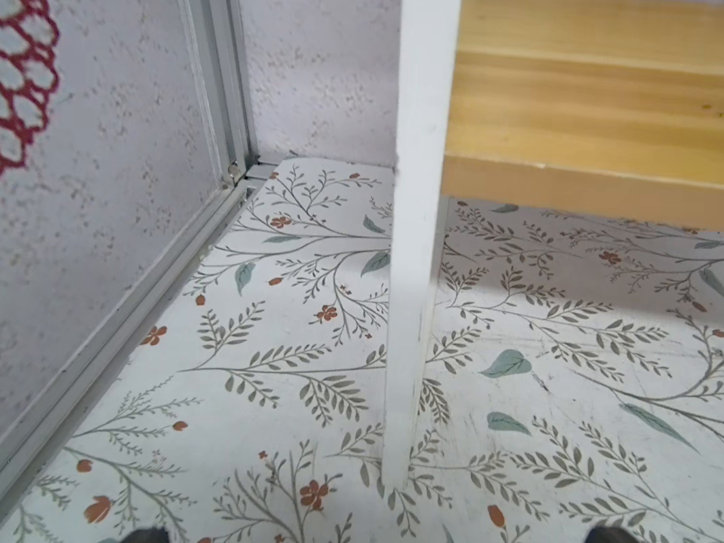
Of point (681, 267) and point (197, 489), which one is farther from the camera? -> point (681, 267)
What's the z-distance of point (168, 194) from the camera, in cm? -> 40.0 centimeters
Is point (158, 541) or is point (671, 147) the farther one from the camera? -> point (671, 147)
